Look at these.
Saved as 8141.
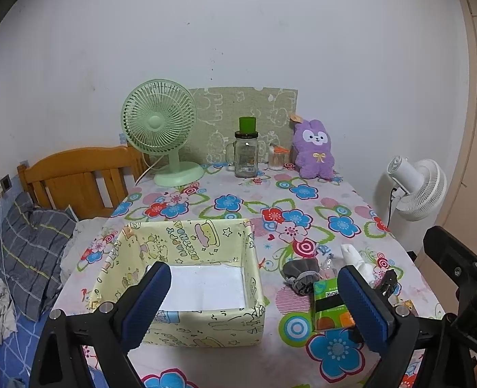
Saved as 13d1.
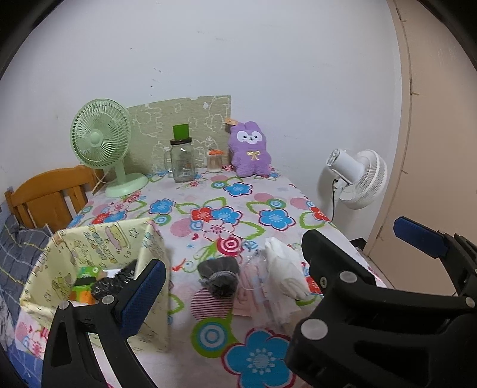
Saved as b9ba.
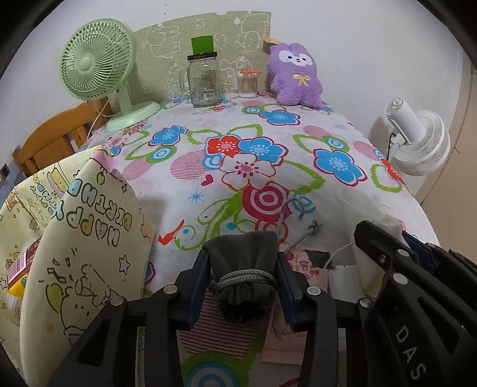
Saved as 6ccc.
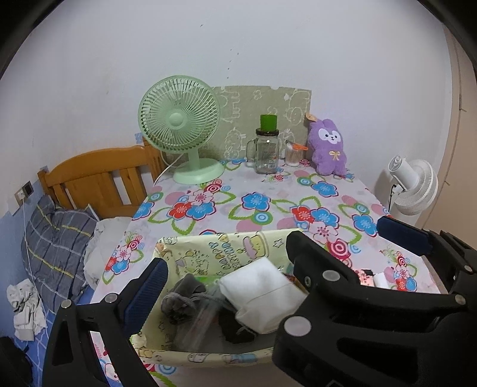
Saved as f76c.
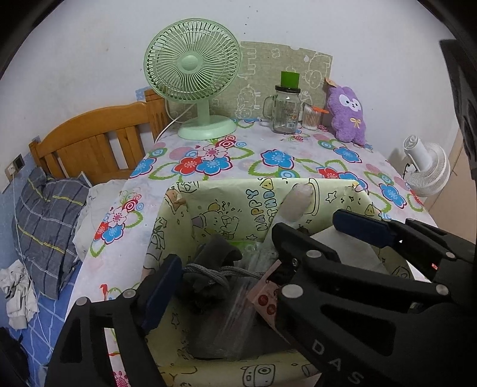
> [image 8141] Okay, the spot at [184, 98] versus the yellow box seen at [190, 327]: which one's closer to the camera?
The yellow box seen at [190, 327].
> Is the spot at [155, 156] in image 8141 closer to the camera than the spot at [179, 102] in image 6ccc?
No.
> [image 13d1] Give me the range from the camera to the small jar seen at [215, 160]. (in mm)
Roughly 636 mm.
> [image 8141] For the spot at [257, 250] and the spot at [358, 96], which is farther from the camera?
The spot at [358, 96].
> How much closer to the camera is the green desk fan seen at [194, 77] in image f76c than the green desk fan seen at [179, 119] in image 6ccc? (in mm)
78 mm.
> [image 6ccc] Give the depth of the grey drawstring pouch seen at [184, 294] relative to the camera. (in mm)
Roughly 181 mm.
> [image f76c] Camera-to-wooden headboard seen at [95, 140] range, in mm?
Roughly 555 mm.
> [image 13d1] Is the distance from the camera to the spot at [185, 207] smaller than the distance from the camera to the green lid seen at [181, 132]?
Yes.
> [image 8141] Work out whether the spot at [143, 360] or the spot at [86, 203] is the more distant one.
The spot at [86, 203].
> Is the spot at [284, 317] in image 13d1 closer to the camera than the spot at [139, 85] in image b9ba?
Yes.
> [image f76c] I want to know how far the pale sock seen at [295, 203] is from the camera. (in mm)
Roughly 178 mm.
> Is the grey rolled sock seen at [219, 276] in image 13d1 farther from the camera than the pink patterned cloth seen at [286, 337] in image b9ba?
Yes.
